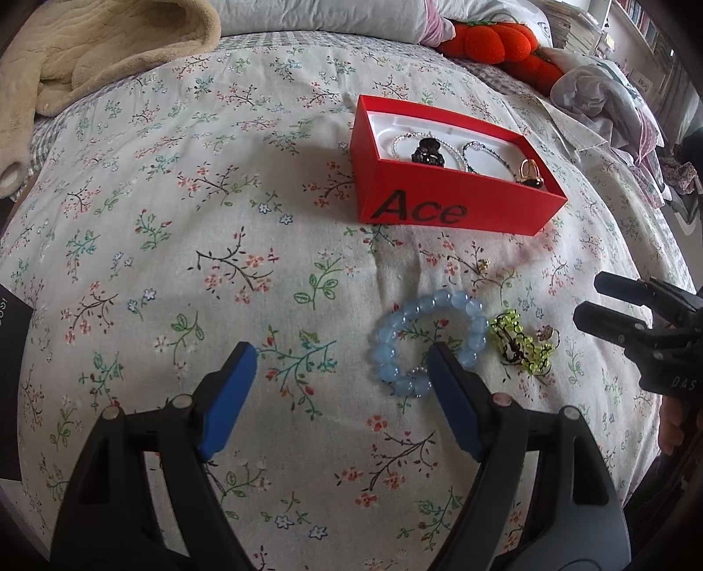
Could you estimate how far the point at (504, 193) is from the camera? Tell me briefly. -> 16.1cm, roughly.
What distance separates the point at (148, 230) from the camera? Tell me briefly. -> Looks like 16.9cm.
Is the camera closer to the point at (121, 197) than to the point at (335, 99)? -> yes
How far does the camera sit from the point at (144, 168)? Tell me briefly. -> I'd say 19.8cm.
